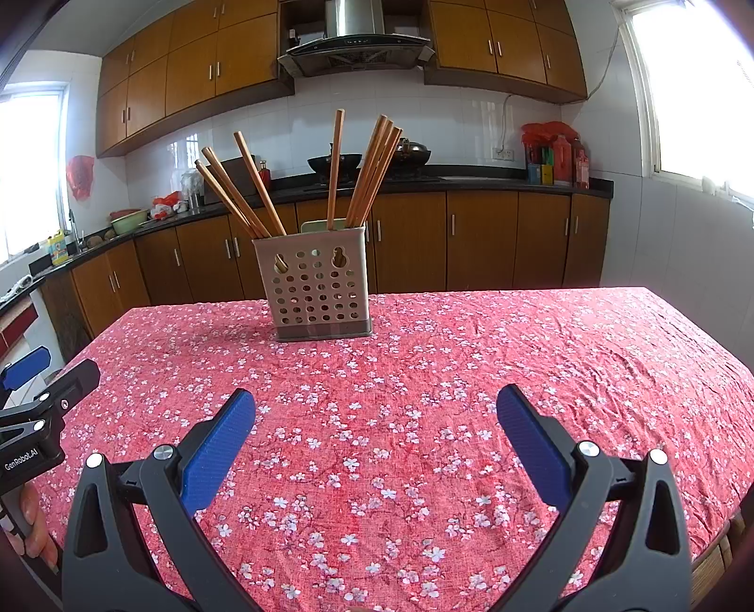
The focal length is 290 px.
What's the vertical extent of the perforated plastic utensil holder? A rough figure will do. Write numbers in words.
thirteen centimetres
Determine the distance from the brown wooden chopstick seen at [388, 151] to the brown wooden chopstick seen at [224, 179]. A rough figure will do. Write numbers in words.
seventeen centimetres
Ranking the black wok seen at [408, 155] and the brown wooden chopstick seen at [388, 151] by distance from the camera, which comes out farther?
the black wok
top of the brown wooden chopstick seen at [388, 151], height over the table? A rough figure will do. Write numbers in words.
twenty-four centimetres
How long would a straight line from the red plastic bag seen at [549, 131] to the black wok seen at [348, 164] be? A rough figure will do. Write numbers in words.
one hundred forty centimetres
